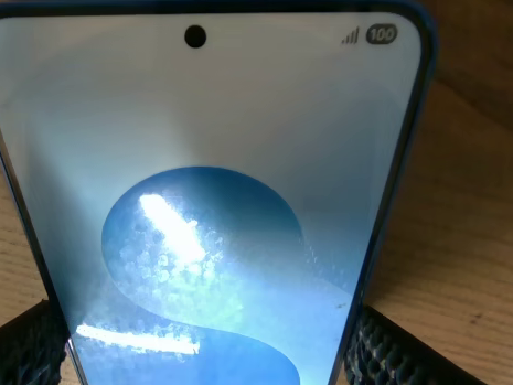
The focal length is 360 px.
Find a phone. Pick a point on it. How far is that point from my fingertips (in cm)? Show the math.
Where the fingertips would meet: pixel (205, 323), depth ≈ 9.5 cm
Phone: pixel (200, 120), depth ≈ 6.8 cm
Forward = object depth - fingertip depth = 6.8 - 9.5 = -2.7 cm
Right of the fingertips ≈ -0.1 cm
Down from the fingertips ≈ -4.8 cm
Distance = √(forward² + right² + down²) = √((-2.7)² + (-0.1)² + (-4.8)²) = 5.5 cm
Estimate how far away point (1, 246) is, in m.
0.09
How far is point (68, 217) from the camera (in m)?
0.08
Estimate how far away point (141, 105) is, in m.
0.07
